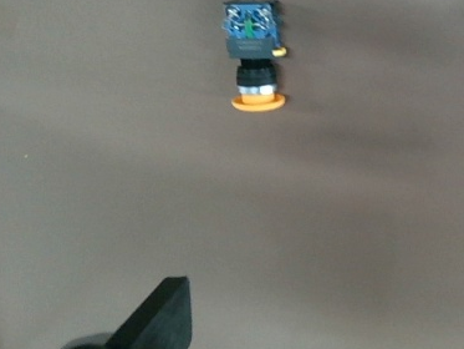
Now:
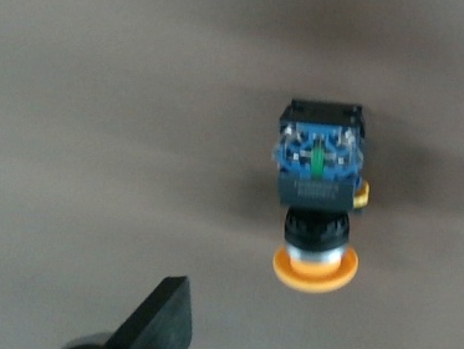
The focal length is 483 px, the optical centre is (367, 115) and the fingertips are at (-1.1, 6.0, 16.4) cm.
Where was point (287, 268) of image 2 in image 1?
[241, 102]
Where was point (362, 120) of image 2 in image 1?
[276, 7]
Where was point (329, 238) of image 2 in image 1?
[262, 78]
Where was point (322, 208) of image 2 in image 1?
[255, 57]
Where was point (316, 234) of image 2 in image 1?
[253, 75]
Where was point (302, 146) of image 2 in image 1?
[239, 19]
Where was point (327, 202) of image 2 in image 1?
[257, 53]
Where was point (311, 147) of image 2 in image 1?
[244, 19]
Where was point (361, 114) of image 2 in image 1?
[275, 2]
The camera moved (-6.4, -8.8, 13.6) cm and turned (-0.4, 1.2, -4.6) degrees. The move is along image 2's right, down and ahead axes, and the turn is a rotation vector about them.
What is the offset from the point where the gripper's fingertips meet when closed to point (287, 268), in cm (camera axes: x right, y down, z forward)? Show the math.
Match in image 1: (241, 102)
Lens distortion: small
Without the rotation = (241, 102) rotated by (0.4, -1.2, 4.6) degrees = (232, 88)
Parallax in y = 88 - 268 = -180 px
Pixels from centre = 88 - 115 = -27 px
Depth = (focal length * move down - pixels from centre * move ahead) / parallax = (483 * (-8.8) - (-27) * 13.6) / (-180) = (-4250.4 - (-367.2)) / (-180) = -3883.2 / (-180) = 21.6 cm
Right of the camera = (x - centre x) * depth / focal length = (287 - 367) * 21.6 / 483 = -3.6 cm
Down from the camera = (y - centre y) * depth / focal length = (268 - 115) * 21.6 / 483 = 6.8 cm
From the fingertips = (right, down, depth) - fingertips = (-3.6, 6.8, 21.6) - (-1.1, 6.0, 16.4) = (-2.5, 0.8, 5.2) cm
Would the fingertips close on that exact spot? no
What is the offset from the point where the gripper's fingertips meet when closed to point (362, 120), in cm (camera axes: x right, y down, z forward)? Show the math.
Match in image 1: (276, 7)
Lens distortion: small
Without the rotation = (276, 7) rotated by (0.4, -1.2, 4.6) degrees = (274, -4)
Parallax in y = -4 - 120 = -124 px
Pixels from centre = -4 - 115 = -119 px
Depth = (focal length * move down - pixels from centre * move ahead) / parallax = (483 * (-8.8) - (-119) * 13.6) / (-124) = (-4250.4 - (-1618.4)) / (-124) = -2632 / (-124) = 21.2 cm
Right of the camera = (x - centre x) * depth / focal length = (362 - 367) * 21.2 / 483 = -0.2 cm
Down from the camera = (y - centre y) * depth / focal length = (120 - 115) * 21.2 / 483 = 0.2 cm
From the fingertips = (right, down, depth) - fingertips = (-0.2, 0.2, 21.2) - (-1.1, 6.0, 16.4) = (0.9, -5.8, 4.8) cm
Would the fingertips close on that exact spot? no
